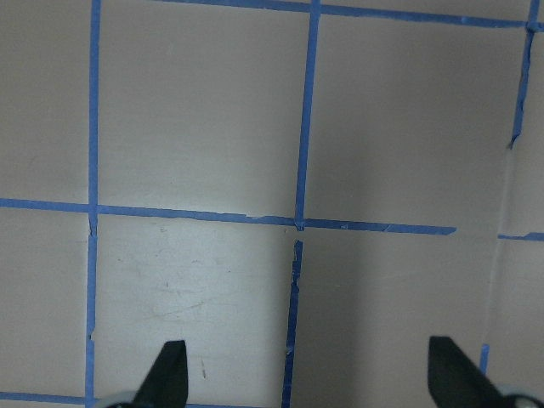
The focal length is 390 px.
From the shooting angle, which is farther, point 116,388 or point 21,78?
point 116,388

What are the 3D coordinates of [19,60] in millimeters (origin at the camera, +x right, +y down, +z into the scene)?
(-285, -162, 439)

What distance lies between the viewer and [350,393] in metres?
0.491

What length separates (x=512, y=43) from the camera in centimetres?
44.7

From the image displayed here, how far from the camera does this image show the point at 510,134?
0.459m

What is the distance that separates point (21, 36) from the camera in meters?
0.436

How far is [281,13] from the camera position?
1.440 ft

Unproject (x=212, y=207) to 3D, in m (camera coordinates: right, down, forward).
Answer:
(-0.072, 0.003, 0.462)

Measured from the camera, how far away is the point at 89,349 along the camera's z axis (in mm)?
478

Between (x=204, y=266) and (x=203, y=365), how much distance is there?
124 millimetres

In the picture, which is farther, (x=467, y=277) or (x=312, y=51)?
(x=467, y=277)

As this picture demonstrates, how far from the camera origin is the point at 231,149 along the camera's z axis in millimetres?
455

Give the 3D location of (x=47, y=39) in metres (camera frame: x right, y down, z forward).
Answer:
(-0.253, -0.185, 0.437)

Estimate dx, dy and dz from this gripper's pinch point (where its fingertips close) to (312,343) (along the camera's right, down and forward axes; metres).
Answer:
(0.034, 0.112, 0.323)

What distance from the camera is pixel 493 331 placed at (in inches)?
19.12

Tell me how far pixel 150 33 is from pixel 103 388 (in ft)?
1.398

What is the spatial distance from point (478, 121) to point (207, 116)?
312mm

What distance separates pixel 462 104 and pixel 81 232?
1.535ft

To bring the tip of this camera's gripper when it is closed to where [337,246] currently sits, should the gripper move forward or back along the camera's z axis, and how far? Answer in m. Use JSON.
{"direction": "forward", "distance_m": 0.310}

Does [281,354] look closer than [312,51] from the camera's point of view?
No

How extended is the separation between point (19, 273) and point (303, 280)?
0.338m

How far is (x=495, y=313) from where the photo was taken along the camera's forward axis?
0.483 m

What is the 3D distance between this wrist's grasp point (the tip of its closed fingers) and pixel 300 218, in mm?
308

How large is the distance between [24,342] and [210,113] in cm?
35.7

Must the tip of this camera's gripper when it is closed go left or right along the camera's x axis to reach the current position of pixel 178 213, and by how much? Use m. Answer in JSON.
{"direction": "left", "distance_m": 0.124}
